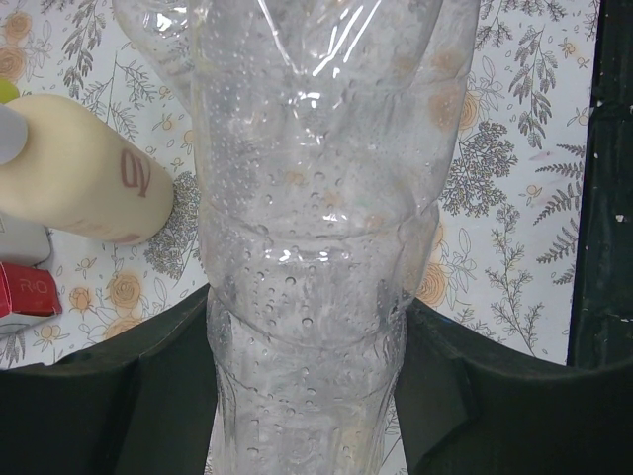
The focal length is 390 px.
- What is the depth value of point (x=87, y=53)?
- Roughly 35.7 cm.
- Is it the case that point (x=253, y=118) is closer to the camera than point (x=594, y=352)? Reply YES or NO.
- YES
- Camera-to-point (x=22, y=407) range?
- Roughly 4.8 cm from the viewpoint.
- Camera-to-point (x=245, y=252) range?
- The camera is 8.7 cm from point (x=245, y=252).
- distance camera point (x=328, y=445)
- About 9.9 cm from the camera.
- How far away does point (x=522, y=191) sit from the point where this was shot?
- Its depth is about 30.5 cm.
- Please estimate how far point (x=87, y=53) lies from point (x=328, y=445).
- Around 40.3 cm.
